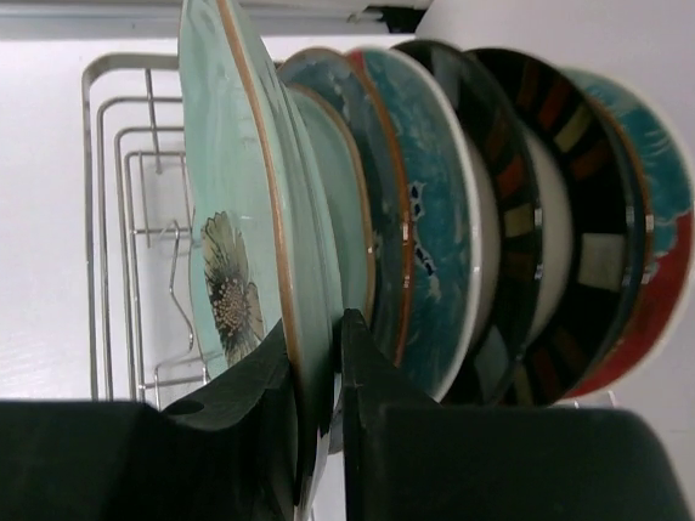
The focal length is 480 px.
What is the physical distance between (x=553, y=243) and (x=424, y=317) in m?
0.080

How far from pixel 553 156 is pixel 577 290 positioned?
6.9cm

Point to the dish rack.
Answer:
(91, 213)

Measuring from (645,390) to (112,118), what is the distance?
46.6 centimetres

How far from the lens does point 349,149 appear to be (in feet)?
0.704

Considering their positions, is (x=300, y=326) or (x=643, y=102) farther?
(x=643, y=102)

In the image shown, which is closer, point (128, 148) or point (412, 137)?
point (412, 137)

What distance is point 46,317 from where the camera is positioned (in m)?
0.322

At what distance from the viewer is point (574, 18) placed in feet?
1.199

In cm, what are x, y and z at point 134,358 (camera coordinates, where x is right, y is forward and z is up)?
(-14.9, 33.1, -6.9)

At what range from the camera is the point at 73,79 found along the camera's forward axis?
14.85 inches

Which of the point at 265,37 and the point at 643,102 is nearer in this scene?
the point at 643,102

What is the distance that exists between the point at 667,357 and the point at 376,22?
1.403 ft

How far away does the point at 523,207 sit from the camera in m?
0.198

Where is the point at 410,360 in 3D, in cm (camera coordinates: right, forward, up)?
(2.8, 21.6, -4.5)

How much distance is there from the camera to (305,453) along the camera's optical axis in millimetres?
117

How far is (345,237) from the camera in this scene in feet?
0.668

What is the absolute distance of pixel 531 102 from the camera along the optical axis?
251mm
